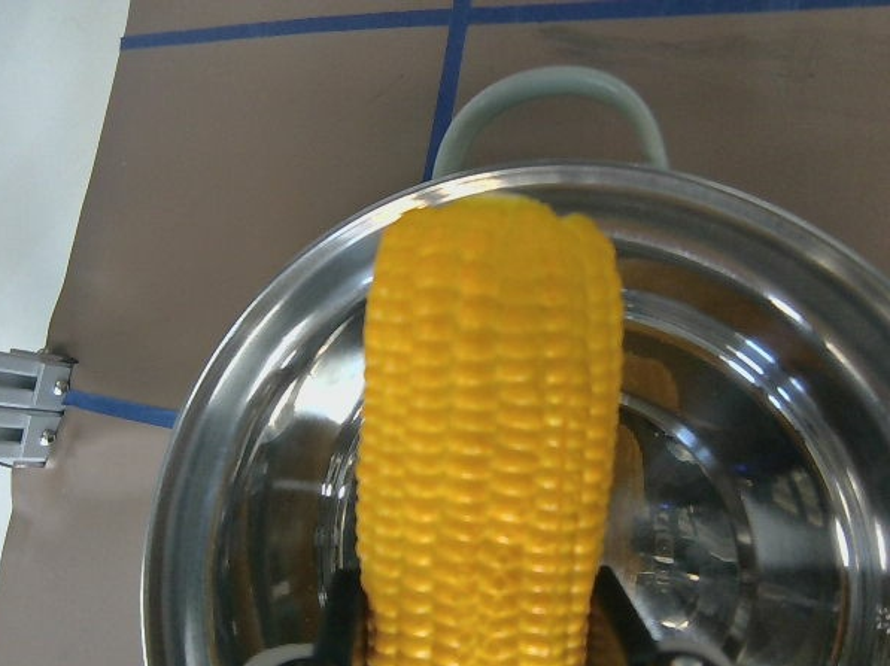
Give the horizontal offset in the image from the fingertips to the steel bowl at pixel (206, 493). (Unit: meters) left: 0.084 m
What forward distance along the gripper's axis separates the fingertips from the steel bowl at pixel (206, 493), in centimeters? 7.6 cm
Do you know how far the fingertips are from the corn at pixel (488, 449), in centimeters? 5.0 cm
